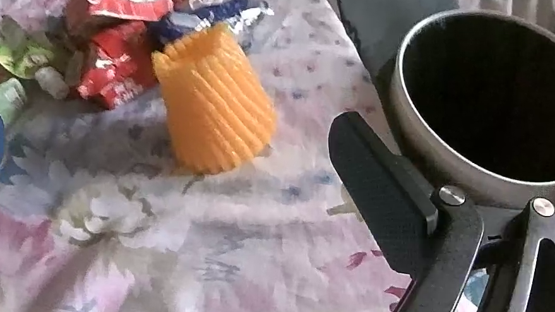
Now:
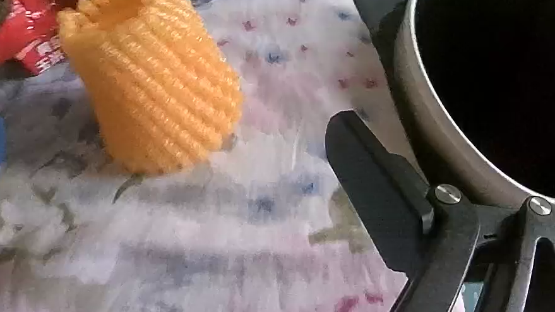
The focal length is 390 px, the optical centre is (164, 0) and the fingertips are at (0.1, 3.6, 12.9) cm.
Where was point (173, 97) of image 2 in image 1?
[233, 111]
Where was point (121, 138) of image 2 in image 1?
[191, 144]
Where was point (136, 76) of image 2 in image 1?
[210, 93]
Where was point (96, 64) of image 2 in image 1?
[183, 85]
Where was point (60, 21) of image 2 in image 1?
[154, 60]
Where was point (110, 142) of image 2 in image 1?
[180, 150]
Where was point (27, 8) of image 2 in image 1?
[110, 56]
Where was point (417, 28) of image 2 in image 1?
[408, 70]
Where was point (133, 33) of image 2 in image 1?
[210, 63]
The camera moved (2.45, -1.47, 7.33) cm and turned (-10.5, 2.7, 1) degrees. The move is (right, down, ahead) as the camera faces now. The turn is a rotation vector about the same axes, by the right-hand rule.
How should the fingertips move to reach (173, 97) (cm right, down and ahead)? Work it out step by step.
In image 1: (233, 111)
Lens distortion: too large to triangulate
Depth ≈ 14.1 cm
Right of the camera = (x - centre x) · depth / focal length = (173 - 164) · 14.1 / 390 = 0.3 cm
Down from the camera = (y - centre y) · depth / focal length = (97 - 0) · 14.1 / 390 = 3.5 cm
From the fingertips = (right, down, depth) - fingertips = (0.3, 3.5, 14.1) - (0.1, 3.6, 12.9) = (0.2, -0.1, 1.2) cm
Would the fingertips close on that exact spot? maybe
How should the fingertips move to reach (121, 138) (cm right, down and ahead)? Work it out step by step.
In image 1: (191, 144)
Lens distortion: small
With the camera's turn undone = (191, 144) rotated by (10.5, -2.7, -1) degrees = (173, 67)
Shift in y = 67 - 138 = -71 px
Pixels from centre = 67 - 0 = 67 px
Depth = (focal length · move down - pixels from centre · move ahead) / shift = (390 · (-1.47) - 67 · 7.33) / (-71) = (-573.3 - 491.11) / (-71) = -1064.41 / (-71) = 15.0 cm
Right of the camera ≈ -1.7 cm
Down from the camera ≈ 5.6 cm
From the fingertips = (right, down, depth) - fingertips = (-1.7, 5.6, 15.0) - (0.1, 3.6, 12.9) = (-1.8, 2.0, 2.1) cm
Would the fingertips close on that exact spot? no
